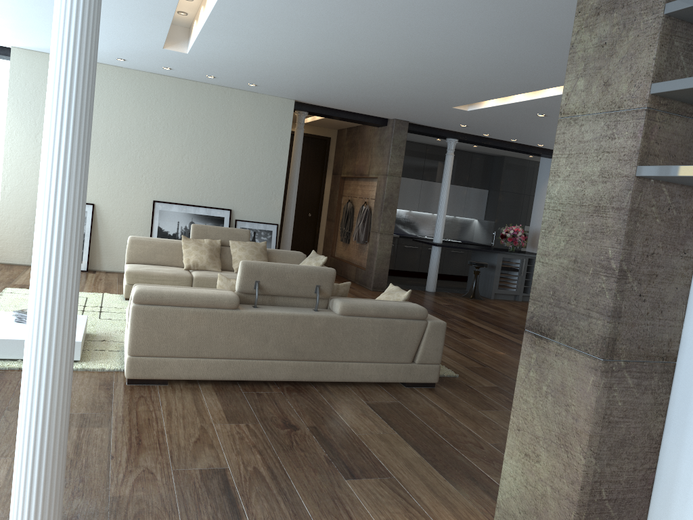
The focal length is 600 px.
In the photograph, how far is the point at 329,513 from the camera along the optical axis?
2901mm

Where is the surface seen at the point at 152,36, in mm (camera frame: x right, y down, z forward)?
(-2104, -2427, 6513)

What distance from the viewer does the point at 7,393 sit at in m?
3.86

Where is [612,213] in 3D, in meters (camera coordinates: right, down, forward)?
(1.08, -0.19, 2.43)

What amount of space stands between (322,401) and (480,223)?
35.2ft

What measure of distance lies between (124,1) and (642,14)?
449 cm

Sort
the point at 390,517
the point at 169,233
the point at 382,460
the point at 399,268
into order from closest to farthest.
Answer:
the point at 390,517, the point at 382,460, the point at 169,233, the point at 399,268

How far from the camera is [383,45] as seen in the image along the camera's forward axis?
5678mm

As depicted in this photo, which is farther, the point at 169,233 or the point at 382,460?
the point at 169,233

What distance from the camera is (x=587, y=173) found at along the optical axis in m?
2.58

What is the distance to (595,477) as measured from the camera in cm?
249

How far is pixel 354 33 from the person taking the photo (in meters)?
5.39

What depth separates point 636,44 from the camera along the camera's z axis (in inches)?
94.0

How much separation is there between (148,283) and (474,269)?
7.04 meters

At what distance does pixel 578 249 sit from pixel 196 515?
208 centimetres

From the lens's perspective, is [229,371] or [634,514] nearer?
[634,514]

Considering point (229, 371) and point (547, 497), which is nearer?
point (547, 497)

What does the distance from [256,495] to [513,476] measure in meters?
1.26

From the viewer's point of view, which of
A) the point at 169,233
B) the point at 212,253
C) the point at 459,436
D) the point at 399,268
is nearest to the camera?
the point at 459,436

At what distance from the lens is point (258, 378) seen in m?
4.61

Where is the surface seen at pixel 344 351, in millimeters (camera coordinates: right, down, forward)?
(-14, 734, 4840)

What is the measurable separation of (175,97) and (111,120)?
39.0 inches

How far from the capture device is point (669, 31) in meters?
2.30
